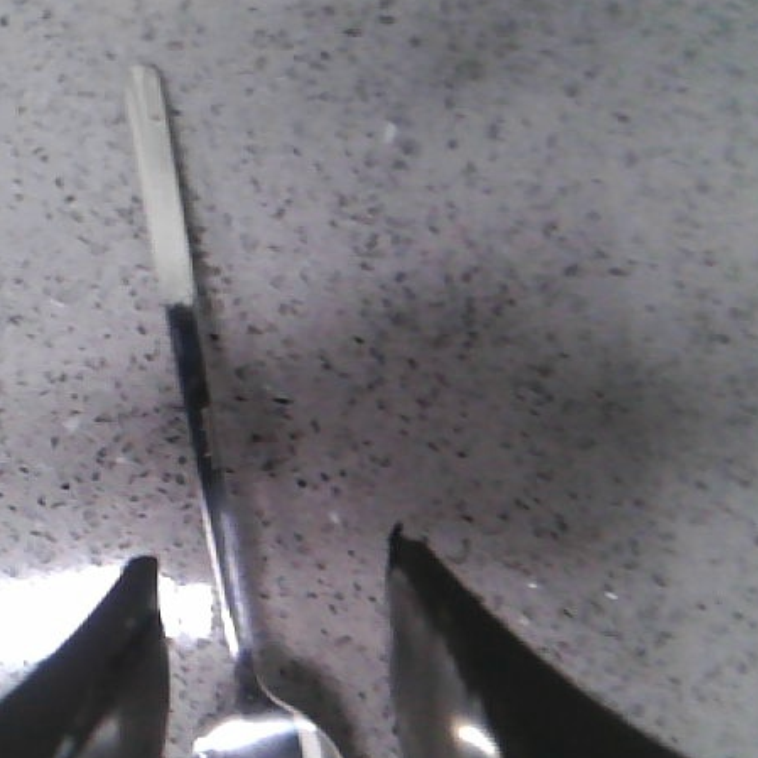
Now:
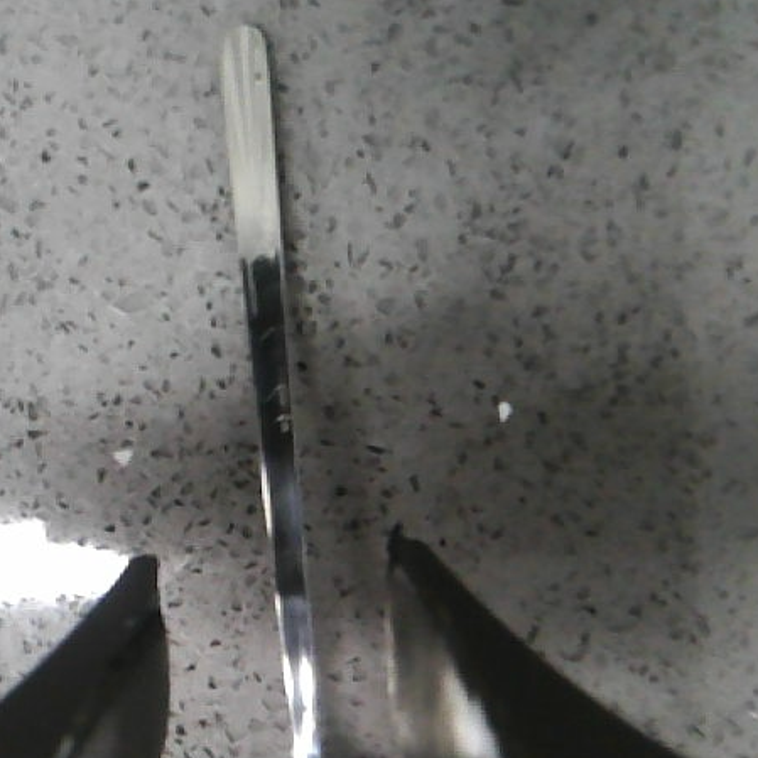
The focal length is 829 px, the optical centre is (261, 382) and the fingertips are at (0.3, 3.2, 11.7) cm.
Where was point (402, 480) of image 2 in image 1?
[305, 424]
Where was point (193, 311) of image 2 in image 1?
[120, 298]
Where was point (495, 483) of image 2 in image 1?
[380, 420]
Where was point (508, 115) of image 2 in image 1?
[359, 122]
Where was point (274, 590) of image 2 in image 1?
[208, 530]
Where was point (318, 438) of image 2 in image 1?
[232, 395]
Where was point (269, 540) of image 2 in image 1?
[200, 487]
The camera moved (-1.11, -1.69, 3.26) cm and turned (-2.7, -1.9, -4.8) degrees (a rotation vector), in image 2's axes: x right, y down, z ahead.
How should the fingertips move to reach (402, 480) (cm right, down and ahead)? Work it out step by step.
Match in image 1: (305, 424)
Lens distortion: small
With the camera's turn undone = (305, 424) rotated by (2.7, 1.9, 4.8) degrees = (330, 390)
Disparity in y = 390 - 480 = -90 px
Pixels from centre = 390 - 382 = 8 px
Depth = (focal length × move down - pixels from centre × move ahead) / disparity = (829 × (-1.69) - 8 × 3.26) / (-90) = (-1401.01 - 26.08) / (-90) = -1427.09 / (-90) = 15.9 cm
Right of the camera = (x - centre x) × depth / focal length = (402 - 261) × 15.9 / 829 = 2.7 cm
Down from the camera = (y - centre y) × depth / focal length = (480 - 382) × 15.9 / 829 = 1.9 cm
From the fingertips = (right, down, depth) - fingertips = (2.7, 1.9, 15.9) - (0.3, 3.2, 11.7) = (2.4, -1.3, 4.2) cm
Between the fingers? no
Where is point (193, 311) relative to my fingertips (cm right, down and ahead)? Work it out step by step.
Match in image 1: (120, 298)
Lens distortion: small
With the camera's turn undone = (120, 298) rotated by (2.7, 1.9, 4.8) degrees = (156, 248)
Disparity in y = 248 - 311 = -63 px
Pixels from centre = 248 - 382 = -134 px
Depth = (focal length × move down - pixels from centre × move ahead) / disparity = (829 × (-1.69) - (-134) × 3.26) / (-63) = (-1401.01 - (-436.84)) / (-63) = -964.17 / (-63) = 15.3 cm
Right of the camera = (x - centre x) × depth / focal length = (193 - 261) × 15.3 / 829 = -1.3 cm
Down from the camera = (y - centre y) × depth / focal length = (311 - 382) × 15.3 / 829 = -1.3 cm
From the fingertips = (right, down, depth) - fingertips = (-1.3, -1.3, 15.3) - (0.3, 3.2, 11.7) = (-1.6, -4.5, 3.6) cm
Between the fingers? no
